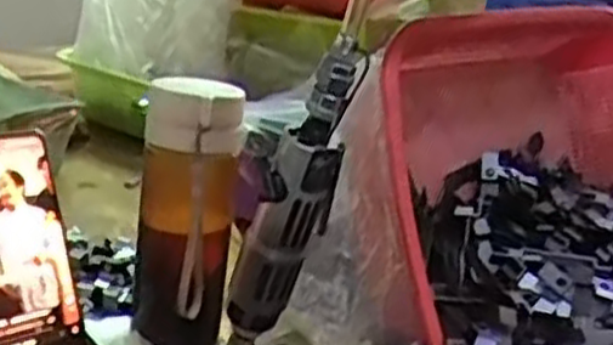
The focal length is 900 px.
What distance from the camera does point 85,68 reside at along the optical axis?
46.73 inches

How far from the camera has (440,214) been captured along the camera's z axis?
752 mm

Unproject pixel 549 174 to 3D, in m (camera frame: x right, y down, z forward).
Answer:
(0.228, 0.002, 0.846)

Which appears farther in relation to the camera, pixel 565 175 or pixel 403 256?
pixel 565 175

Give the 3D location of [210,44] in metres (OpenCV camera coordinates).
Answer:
(-0.133, -0.178, 1.267)

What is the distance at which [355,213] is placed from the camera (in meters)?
0.710

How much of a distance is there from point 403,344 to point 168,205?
0.204 m

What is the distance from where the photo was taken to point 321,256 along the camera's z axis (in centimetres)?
76.6

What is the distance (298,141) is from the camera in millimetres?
538

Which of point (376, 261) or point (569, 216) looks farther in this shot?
point (569, 216)

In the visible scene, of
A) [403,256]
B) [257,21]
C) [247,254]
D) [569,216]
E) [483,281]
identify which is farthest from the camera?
[257,21]

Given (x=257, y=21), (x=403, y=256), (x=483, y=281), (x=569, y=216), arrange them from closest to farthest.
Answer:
(x=403, y=256) < (x=483, y=281) < (x=569, y=216) < (x=257, y=21)

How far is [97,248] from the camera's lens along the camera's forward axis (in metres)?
0.811

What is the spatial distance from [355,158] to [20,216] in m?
0.245

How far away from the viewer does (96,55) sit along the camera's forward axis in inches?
48.71

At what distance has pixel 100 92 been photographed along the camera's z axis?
3.865 feet

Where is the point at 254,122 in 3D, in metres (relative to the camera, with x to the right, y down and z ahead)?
(-0.052, -0.050, 0.898)

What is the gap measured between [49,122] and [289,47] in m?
0.460

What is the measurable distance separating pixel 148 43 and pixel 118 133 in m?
0.148

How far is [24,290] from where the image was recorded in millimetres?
628

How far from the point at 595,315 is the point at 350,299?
0.191m

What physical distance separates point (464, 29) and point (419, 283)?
0.216 m

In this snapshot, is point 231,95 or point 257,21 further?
point 257,21
